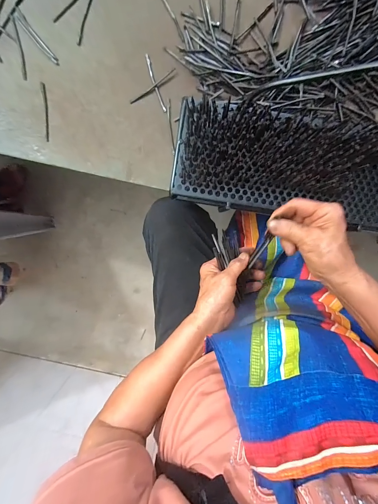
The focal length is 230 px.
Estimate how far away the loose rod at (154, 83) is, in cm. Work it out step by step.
Opposite edges: (145, 54), (165, 113)
True size ≈ 10.9 cm
Apparent size = √((165 − 145)² + (113 − 54)²) = 62 px
Distance = focal length × true size ÷ apparent size = 230 × 10.9 ÷ 62 = 40.4 cm
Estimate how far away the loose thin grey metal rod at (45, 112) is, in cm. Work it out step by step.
Opposite edges: (43, 82), (49, 142)
True size ≈ 10.6 cm
Apparent size = √((49 − 43)² + (142 − 82)²) = 60 px
Distance = focal length × true size ÷ apparent size = 230 × 10.6 ÷ 60 = 40.6 cm
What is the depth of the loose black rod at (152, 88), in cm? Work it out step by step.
Opposite edges: (130, 104), (176, 70)
True size ≈ 9.9 cm
Apparent size = √((176 − 130)² + (104 − 70)²) = 57 px
Distance = focal length × true size ÷ apparent size = 230 × 9.9 ÷ 57 = 39.9 cm
